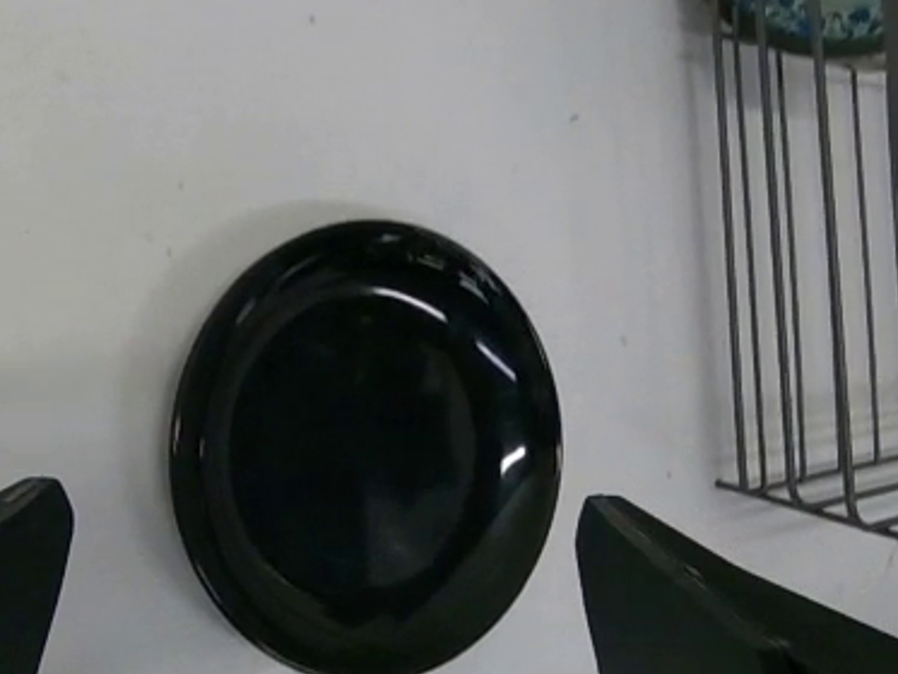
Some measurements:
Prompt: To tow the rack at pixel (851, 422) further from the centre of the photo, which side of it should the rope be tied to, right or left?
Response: Right

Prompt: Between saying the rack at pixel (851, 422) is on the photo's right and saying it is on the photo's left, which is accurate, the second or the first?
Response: The first

